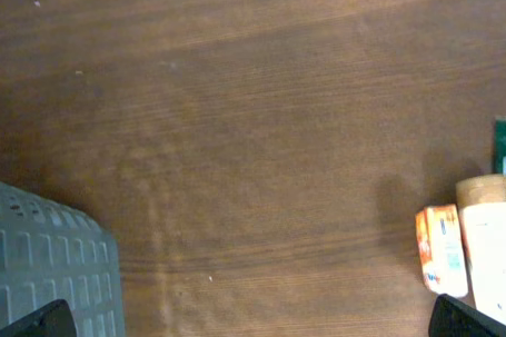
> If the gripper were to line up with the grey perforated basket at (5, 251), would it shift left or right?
left
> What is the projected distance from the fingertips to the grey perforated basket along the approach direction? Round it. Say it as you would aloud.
eleven centimetres
